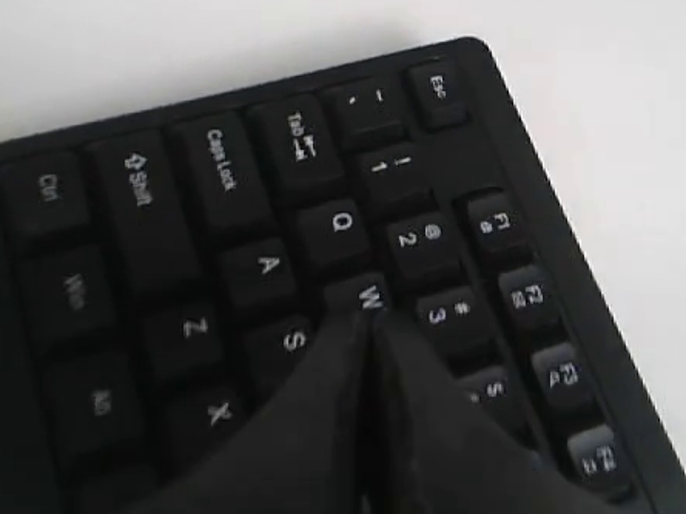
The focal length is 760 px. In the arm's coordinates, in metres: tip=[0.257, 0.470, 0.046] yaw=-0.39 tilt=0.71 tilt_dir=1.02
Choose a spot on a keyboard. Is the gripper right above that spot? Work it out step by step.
Keyboard: pixel (141, 269)
Where the gripper would land: (320, 424)
Gap right in the image ≈ -0.043 m
Gap up in the image ≈ 0.030 m
Image right, in the arm's axes = (cos(yaw), sin(yaw)) = (cos(-0.39), sin(-0.39)) = (0.925, -0.380)
Image up, in the arm's axes = (-sin(yaw), cos(yaw)) = (0.380, 0.925)
Move = gap right × image right + gap up × image up = -0.043 × (0.925, -0.380) + 0.030 × (0.380, 0.925) = (-0.028, 0.044) m
New position = tip + move = (0.257, 0.470) + (-0.028, 0.044) = (0.229, 0.514) m
Length of the move = √((-0.028)² + 0.044²) = 0.052 m
Lined up (within 0.02 m)? 0.052 ≥ 0.02, so no
